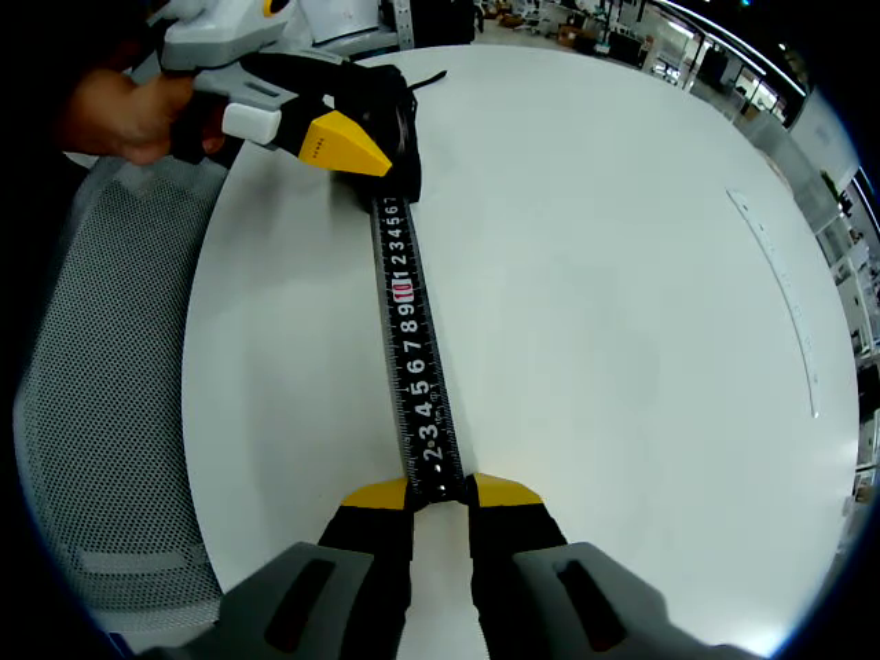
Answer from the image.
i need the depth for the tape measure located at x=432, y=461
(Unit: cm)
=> The tape measure located at x=432, y=461 has a depth from the camera of 11.2 centimetres.
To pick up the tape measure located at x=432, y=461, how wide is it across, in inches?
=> To grasp the tape measure located at x=432, y=461, the gripper must open about 0.9 inches.
